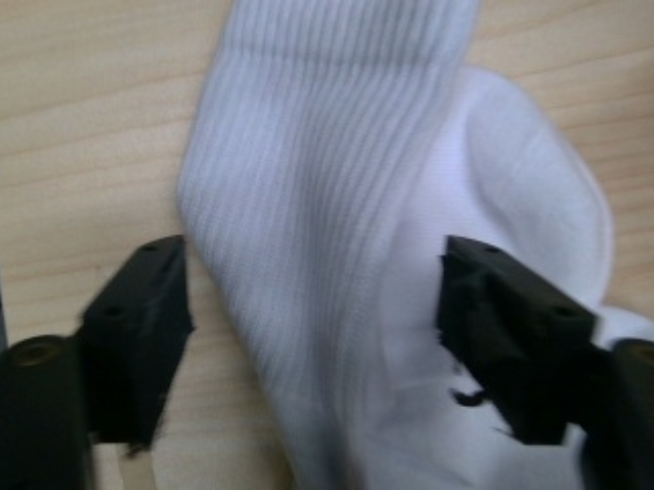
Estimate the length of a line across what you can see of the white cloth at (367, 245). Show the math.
Physical size ≈ 11.9 cm
Opposite edges: (197, 245), (612, 245)
Apparent size = 612 - 197 = 415 px
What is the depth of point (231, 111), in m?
0.130
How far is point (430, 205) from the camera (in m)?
0.125
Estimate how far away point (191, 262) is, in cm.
13.1
